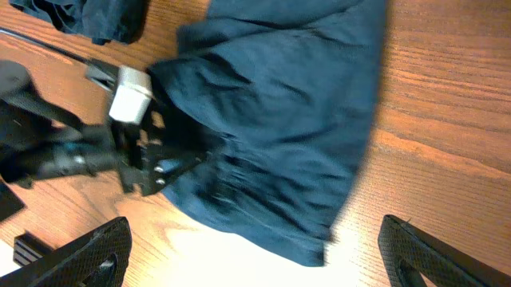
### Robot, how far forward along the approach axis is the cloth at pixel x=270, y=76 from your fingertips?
about 24.7 cm

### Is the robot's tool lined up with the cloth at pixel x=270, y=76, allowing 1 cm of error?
nope

